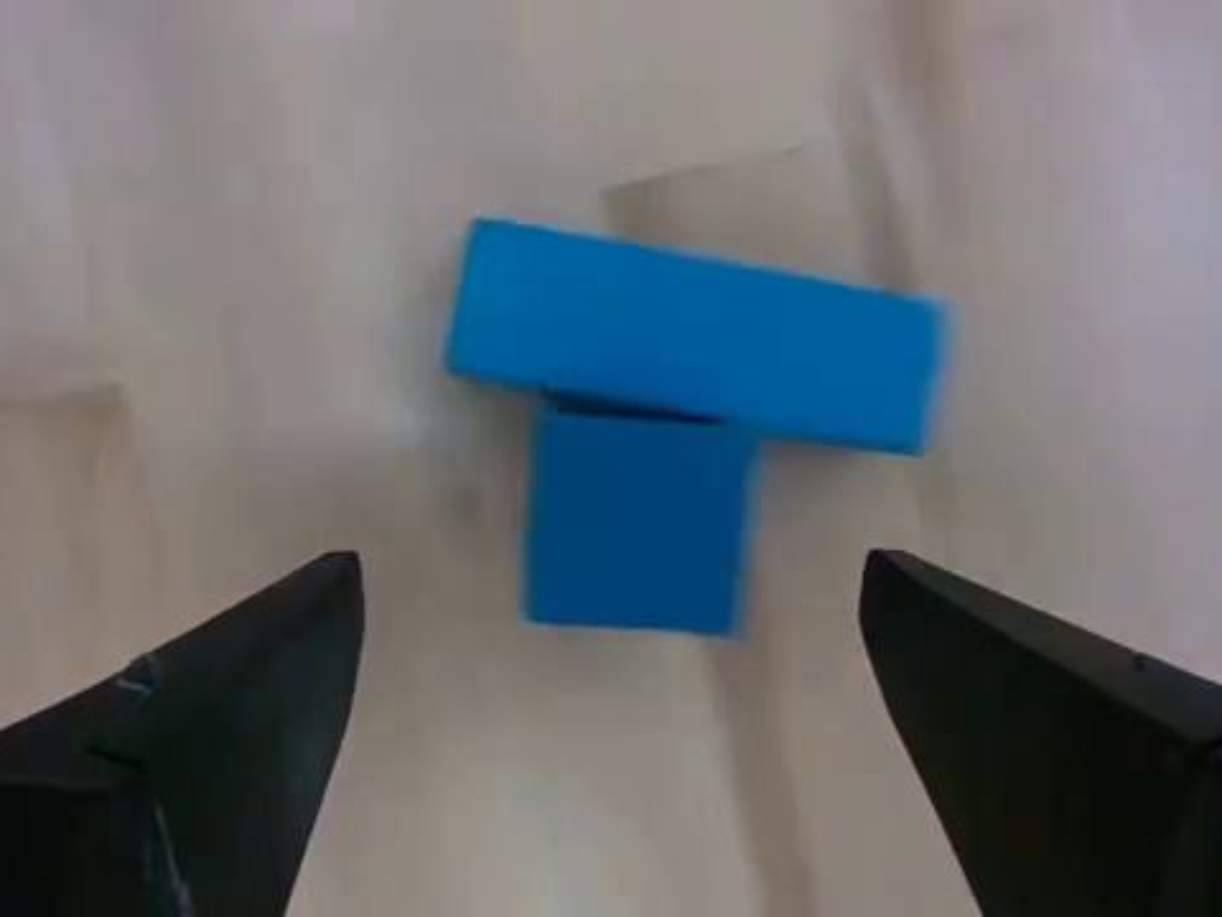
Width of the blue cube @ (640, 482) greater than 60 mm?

No

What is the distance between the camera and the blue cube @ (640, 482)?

110 mm

